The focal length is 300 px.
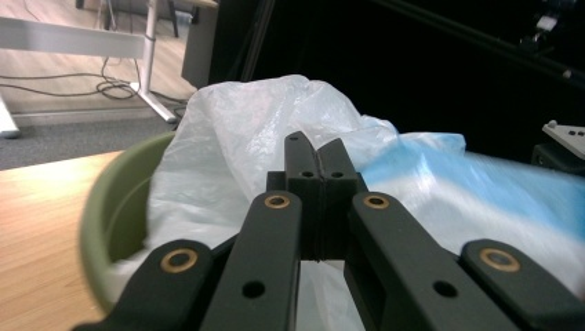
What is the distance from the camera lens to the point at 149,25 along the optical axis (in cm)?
174.9

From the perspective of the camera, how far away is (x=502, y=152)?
1.026 meters

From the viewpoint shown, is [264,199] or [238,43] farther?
[238,43]

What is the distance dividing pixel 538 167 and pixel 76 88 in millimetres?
2185

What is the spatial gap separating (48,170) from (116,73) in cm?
202.8

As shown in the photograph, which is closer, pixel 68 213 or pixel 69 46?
pixel 68 213

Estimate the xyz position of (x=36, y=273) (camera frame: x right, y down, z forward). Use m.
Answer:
(-0.263, 0.111, 0.306)

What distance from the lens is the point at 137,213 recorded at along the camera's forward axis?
22.3cm

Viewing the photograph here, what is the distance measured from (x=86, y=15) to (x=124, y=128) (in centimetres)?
200.7

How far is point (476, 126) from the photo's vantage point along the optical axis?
106.0 centimetres

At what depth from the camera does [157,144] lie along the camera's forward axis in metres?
0.227

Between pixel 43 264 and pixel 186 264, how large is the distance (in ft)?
1.194

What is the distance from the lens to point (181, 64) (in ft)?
8.920

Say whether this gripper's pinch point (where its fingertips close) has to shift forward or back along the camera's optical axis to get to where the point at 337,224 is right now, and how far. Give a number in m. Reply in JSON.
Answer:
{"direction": "back", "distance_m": 0.020}

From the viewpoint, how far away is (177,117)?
1.910 m

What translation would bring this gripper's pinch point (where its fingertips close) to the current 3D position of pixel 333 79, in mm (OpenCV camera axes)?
(194, -416, 1350)

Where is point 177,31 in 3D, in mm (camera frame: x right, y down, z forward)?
(-1290, -1508, 3334)

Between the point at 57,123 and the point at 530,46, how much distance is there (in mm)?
1985

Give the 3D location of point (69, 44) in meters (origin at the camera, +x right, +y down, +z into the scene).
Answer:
(-1.163, -0.631, 1.550)

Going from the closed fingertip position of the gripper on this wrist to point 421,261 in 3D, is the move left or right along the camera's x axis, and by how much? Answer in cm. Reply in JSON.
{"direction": "right", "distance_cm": 2.0}

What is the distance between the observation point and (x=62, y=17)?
260.1 centimetres

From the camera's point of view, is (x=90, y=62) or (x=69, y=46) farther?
(x=90, y=62)

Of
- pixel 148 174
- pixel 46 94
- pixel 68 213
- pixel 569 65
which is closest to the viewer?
pixel 148 174

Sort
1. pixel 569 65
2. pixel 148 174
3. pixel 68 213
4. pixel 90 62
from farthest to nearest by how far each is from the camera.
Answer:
pixel 90 62 > pixel 569 65 > pixel 68 213 > pixel 148 174

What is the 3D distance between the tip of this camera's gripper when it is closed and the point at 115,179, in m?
0.139

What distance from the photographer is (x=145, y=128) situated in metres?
1.704

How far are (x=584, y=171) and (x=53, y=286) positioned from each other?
49.1 centimetres
